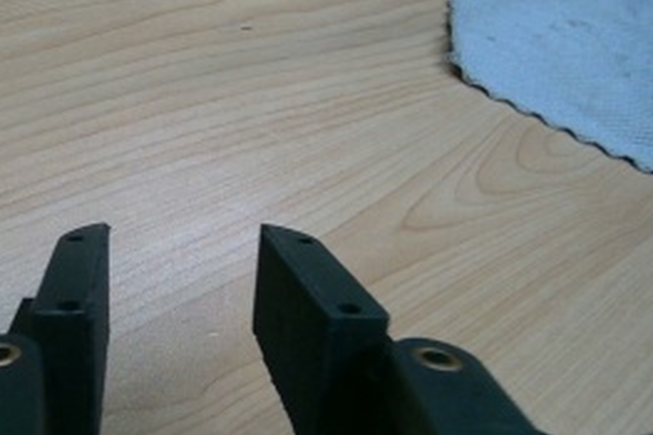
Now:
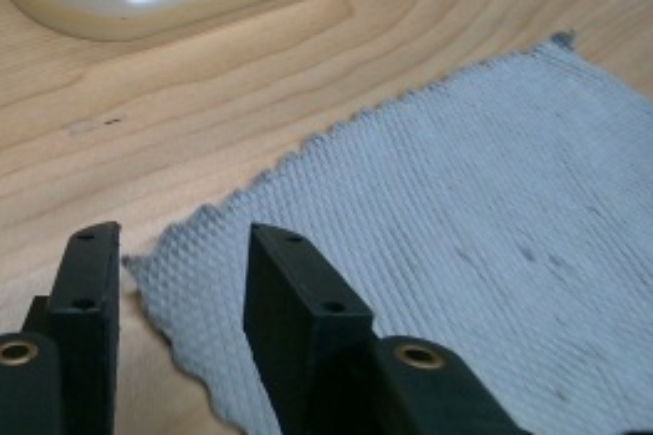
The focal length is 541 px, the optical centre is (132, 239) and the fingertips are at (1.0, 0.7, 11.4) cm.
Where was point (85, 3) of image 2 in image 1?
out of view
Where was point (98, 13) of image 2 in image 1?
out of view
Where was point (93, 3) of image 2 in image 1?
out of view
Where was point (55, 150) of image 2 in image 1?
[210, 39]
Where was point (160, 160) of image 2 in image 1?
[280, 54]
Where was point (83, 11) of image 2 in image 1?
out of view
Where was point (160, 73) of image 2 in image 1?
[275, 3]
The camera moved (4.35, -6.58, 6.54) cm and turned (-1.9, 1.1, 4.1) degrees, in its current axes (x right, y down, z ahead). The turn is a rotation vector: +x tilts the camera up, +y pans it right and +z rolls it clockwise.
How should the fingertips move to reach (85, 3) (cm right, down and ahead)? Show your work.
In image 1: out of view, so can't triangulate
Depth by eye ≈ 17.3 cm
Right of the camera = (x - centre x) × depth / focal length = (85 - 132) × 17.3 / 541 = -1.5 cm
Down from the camera = (y - centre y) × depth / focal length = (3 - 239) × 17.3 / 541 = -7.5 cm
Offset = (right, down, depth) - fingertips = (-1.5, -7.5, 17.3) - (1.0, 0.7, 11.4) = (-2.5, -8.2, 5.9) cm
Would the fingertips close on that exact spot? no
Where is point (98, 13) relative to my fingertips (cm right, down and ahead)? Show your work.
In image 1: out of view, so can't triangulate
Depth by eye ≈ 17.5 cm
Right of the camera = (x - centre x) × depth / focal length = (98 - 132) × 17.5 / 541 = -1.1 cm
Down from the camera = (y - centre y) × depth / focal length = (13 - 239) × 17.5 / 541 = -7.3 cm
Offset = (right, down, depth) - fingertips = (-1.1, -7.3, 17.5) - (1.0, 0.7, 11.4) = (-2.1, -8.0, 6.1) cm
Would the fingertips close on that exact spot? no
